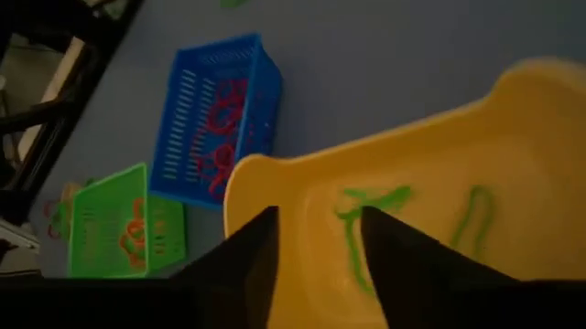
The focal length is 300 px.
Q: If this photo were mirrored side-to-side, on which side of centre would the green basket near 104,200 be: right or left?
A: right
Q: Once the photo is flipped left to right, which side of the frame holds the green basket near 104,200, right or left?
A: right
